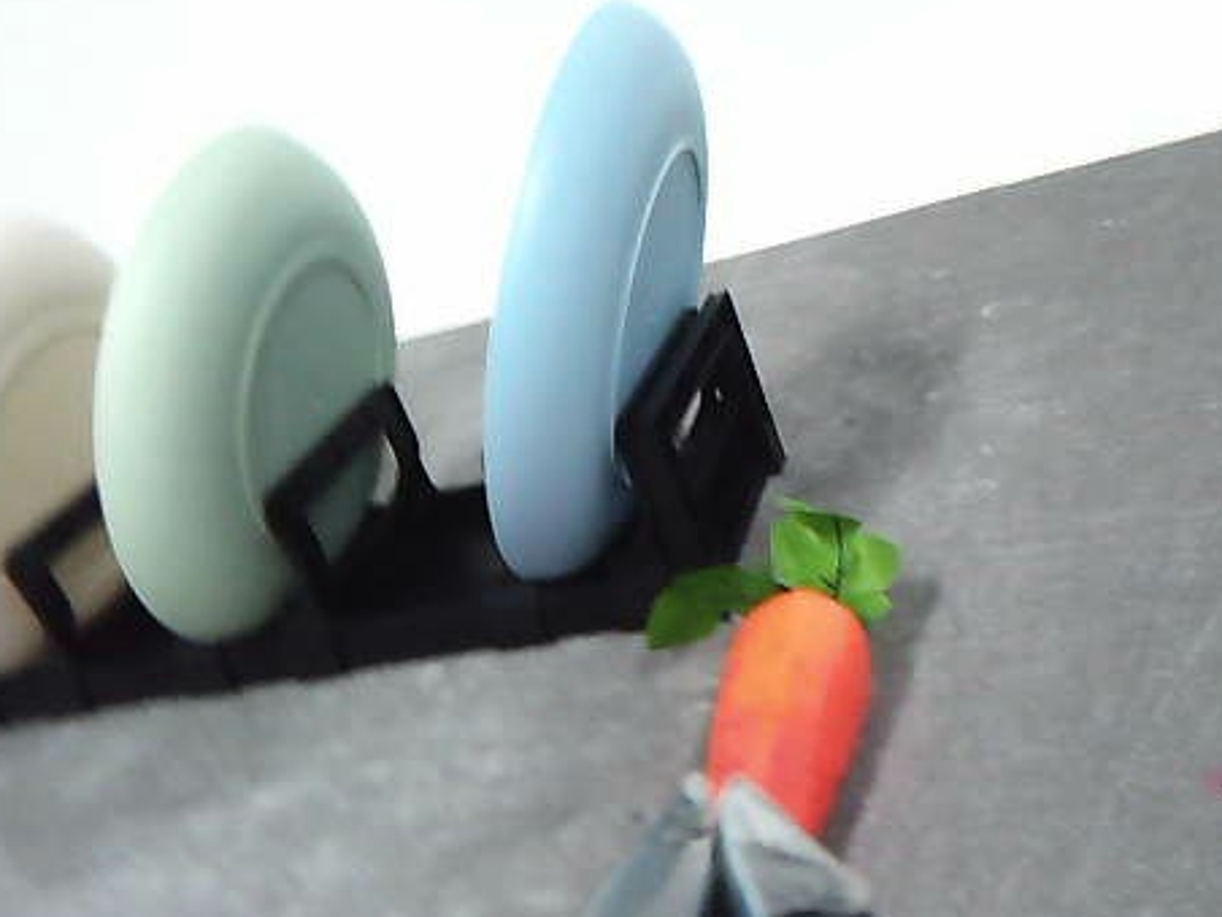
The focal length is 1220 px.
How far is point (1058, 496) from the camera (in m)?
0.422
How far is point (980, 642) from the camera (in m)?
0.369
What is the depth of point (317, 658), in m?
0.484
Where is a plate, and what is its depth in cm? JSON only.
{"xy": [604, 255], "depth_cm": 35.4}
